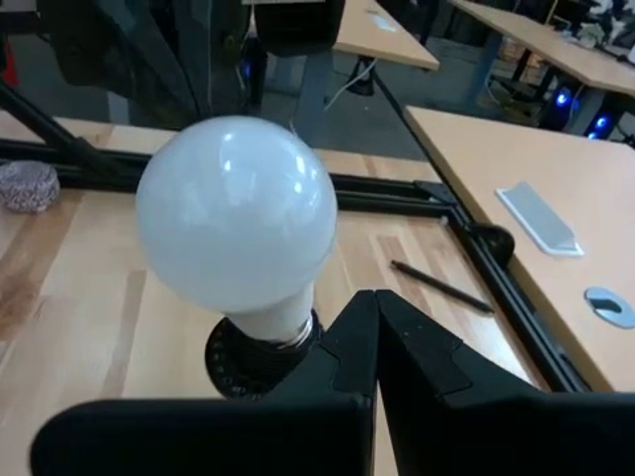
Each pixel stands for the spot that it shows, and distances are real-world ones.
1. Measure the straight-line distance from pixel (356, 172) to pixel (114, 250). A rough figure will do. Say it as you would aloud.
Three hundred ninety-one millimetres.
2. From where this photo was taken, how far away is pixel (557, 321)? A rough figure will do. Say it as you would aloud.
Five hundred thirty-five millimetres.
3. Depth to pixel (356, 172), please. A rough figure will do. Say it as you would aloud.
Seven hundred eighteen millimetres.
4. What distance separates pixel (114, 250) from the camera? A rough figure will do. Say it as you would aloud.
Four hundred eighty millimetres.
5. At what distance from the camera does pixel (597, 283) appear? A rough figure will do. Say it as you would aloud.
Six hundred seven millimetres.
